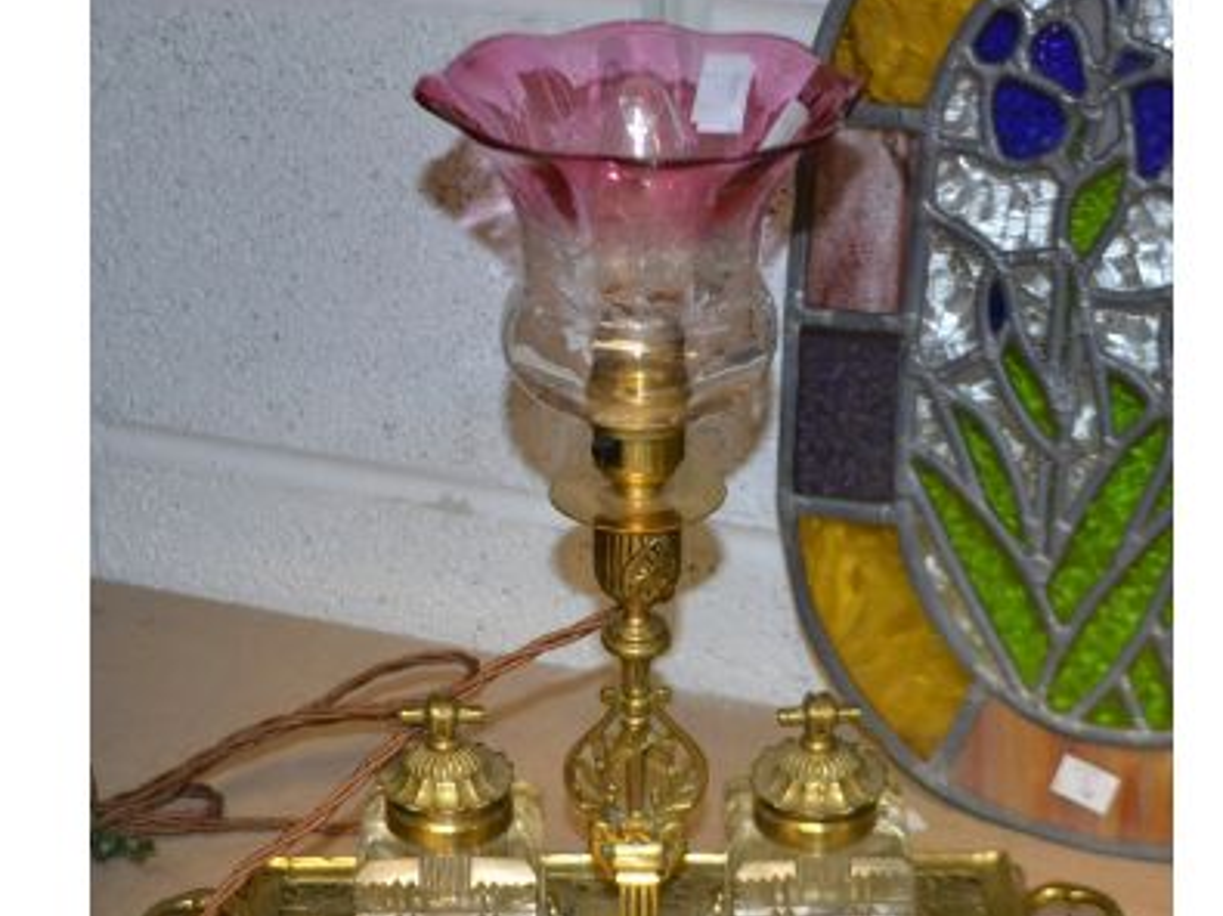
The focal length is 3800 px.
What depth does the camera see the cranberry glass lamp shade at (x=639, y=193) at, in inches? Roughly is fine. 49 inches
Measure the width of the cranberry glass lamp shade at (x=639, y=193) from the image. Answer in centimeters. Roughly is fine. 14 centimeters
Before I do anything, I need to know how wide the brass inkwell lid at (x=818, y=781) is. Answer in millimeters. 55 millimeters
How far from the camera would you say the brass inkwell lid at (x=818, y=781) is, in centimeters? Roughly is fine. 134 centimeters
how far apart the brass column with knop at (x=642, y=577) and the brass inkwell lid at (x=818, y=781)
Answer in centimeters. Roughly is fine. 10 centimeters
